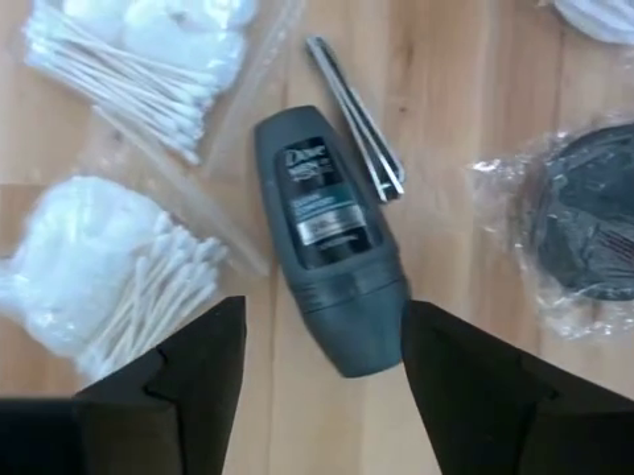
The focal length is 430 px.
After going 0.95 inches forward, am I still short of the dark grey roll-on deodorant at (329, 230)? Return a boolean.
true
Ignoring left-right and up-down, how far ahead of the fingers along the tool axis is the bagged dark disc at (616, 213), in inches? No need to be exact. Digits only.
3
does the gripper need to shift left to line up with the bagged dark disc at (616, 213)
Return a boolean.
false
